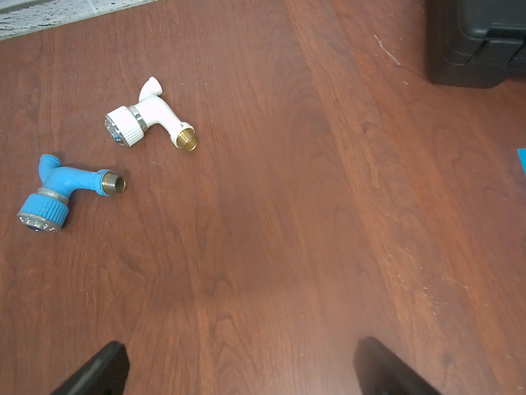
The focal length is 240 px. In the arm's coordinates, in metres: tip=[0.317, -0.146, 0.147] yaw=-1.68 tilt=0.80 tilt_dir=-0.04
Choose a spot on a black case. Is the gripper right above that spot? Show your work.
Black case: pixel (502, 30)
Going straight down, the gripper lands at: (254, 318)
Error right in the image: about 0.238 m
Error up in the image: about 0.240 m
Image right, in the arm's axes = (cos(yaw), sin(yaw)) = (cos(-1.68), sin(-1.68)) = (-0.109, -0.994)
Image up, in the arm's axes = (-sin(yaw), cos(yaw)) = (0.994, -0.109)
Move = error right * image right + error up * image up = 0.238 * (-0.109, -0.994) + 0.240 * (0.994, -0.109) = (0.213, -0.263) m
New position = tip + move = (0.317, -0.146) + (0.213, -0.263) = (0.530, -0.409) m
Distance to move = sqrt(0.213^2 + (-0.263)^2) = 0.338 m
Lined up (within 0.02 m)? 0.338 >= 0.02, so no
